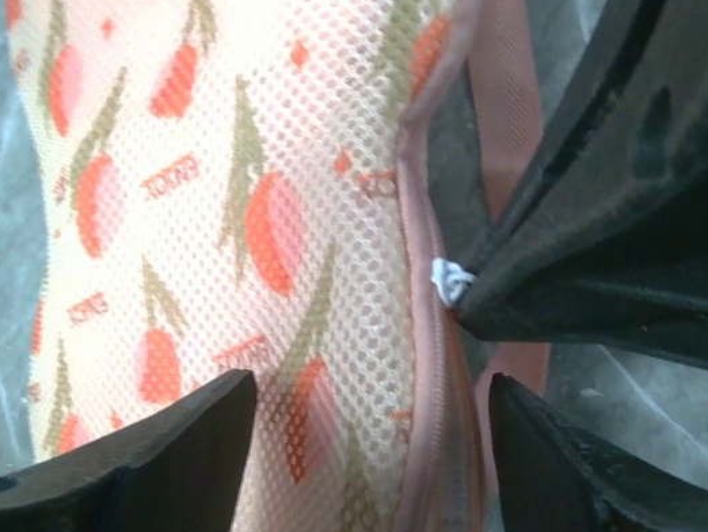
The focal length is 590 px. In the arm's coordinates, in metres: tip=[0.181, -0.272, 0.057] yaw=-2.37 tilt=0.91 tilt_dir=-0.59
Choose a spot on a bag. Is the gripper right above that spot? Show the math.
Bag: pixel (231, 102)
Spot straight below the gripper: (371, 384)
Offset right in the picture ≈ -0.038 m
Offset up in the picture ≈ 0.074 m
Picture right, in the arm's axes = (cos(yaw), sin(yaw)) = (cos(-2.37), sin(-2.37)) = (-0.717, -0.697)
Picture up, in the arm's axes = (-sin(yaw), cos(yaw)) = (0.697, -0.717)
Move = offset right × picture right + offset up × picture up = -0.038 × (-0.717, -0.697) + 0.074 × (0.697, -0.717) = (0.079, -0.027) m
Goal = tip + move = (0.181, -0.272) + (0.079, -0.027) = (0.260, -0.299) m
Length of the move = √(0.079² + (-0.027)²) = 0.083 m
Lined up (within 0.02 m)? 0.083 ≥ 0.02, so no
